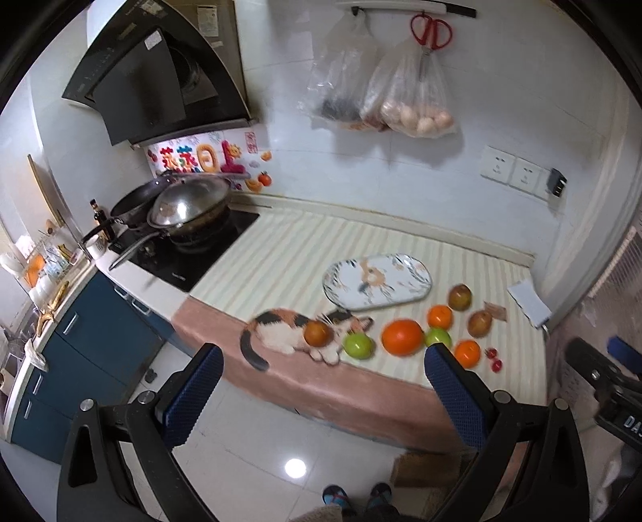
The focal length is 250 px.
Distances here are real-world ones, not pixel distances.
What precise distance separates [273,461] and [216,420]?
372mm

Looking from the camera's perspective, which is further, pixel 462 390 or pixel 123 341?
pixel 123 341

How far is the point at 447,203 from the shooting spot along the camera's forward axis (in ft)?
2.117

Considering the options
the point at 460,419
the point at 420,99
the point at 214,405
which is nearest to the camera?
the point at 460,419

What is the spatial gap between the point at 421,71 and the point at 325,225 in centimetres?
56.2

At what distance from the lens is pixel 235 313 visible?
585 millimetres

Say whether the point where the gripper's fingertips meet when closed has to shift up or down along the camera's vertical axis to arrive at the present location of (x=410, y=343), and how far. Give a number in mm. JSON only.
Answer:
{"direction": "down", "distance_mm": 106}

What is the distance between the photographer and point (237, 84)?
53.9cm

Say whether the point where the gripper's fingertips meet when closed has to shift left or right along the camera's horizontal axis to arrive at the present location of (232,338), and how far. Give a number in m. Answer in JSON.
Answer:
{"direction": "left", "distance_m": 0.211}

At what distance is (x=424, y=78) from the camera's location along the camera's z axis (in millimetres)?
383

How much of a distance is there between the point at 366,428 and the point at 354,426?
0.032m

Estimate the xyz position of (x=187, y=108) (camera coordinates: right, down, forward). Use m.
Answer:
(-0.460, -0.558, 0.609)

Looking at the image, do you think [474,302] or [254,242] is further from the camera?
[254,242]

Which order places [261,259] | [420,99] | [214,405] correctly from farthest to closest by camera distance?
[214,405], [261,259], [420,99]

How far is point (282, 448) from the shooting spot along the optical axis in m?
0.955

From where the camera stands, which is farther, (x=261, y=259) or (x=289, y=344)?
(x=261, y=259)

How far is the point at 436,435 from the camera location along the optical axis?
0.388 metres

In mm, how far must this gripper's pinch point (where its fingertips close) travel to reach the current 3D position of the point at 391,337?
368

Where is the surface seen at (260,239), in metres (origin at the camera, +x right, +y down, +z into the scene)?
(-0.202, -0.106, 0.780)

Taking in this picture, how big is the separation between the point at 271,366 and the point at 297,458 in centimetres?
81.2

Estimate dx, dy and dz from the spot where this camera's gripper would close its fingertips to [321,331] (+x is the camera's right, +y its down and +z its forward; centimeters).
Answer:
(-0.2, 8.5, 35.8)

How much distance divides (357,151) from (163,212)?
62.1 cm

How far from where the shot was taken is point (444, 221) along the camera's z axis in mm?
690

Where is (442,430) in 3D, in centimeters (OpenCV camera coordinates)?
(23.5, 30.9, 36.7)

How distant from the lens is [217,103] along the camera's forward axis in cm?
57.2

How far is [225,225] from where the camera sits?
2.791 ft

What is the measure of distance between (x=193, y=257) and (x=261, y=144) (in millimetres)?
445
